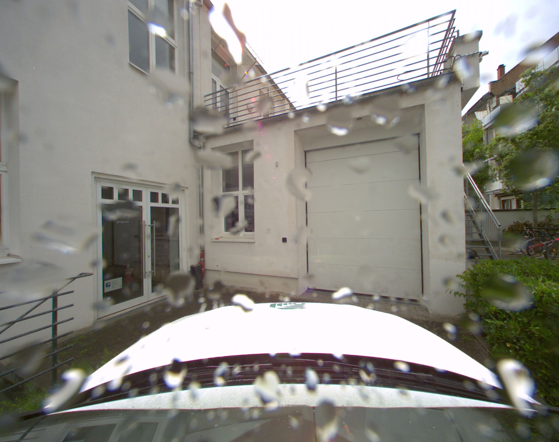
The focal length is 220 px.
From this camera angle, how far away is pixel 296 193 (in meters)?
5.02

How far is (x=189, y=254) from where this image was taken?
5.66 m

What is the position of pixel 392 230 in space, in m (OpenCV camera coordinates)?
(2.43, 0.20, 4.65)

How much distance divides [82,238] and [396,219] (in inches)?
229

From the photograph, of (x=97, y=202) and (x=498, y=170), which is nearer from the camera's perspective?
(x=97, y=202)

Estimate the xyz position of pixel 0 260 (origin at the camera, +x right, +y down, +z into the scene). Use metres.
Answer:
(-3.58, 0.50, 2.91)

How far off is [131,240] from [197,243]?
308 cm

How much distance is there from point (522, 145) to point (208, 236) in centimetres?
1061

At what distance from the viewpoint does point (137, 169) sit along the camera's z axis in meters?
4.56

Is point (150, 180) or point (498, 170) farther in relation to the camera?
point (498, 170)

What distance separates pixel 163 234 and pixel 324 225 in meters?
5.11

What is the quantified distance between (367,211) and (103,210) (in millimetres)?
5223

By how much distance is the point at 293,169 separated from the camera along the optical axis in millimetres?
4884

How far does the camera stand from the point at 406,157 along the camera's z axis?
14.9ft

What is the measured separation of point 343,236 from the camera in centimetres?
508

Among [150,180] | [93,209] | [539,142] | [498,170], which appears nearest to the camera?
[93,209]

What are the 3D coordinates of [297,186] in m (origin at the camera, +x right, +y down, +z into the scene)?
(0.42, -0.77, 5.01)

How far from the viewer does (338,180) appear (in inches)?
201

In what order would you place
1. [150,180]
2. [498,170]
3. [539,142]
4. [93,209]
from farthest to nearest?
[498,170]
[539,142]
[150,180]
[93,209]

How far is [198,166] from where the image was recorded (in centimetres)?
599

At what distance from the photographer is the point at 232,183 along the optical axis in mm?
7428

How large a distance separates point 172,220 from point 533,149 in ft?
46.1
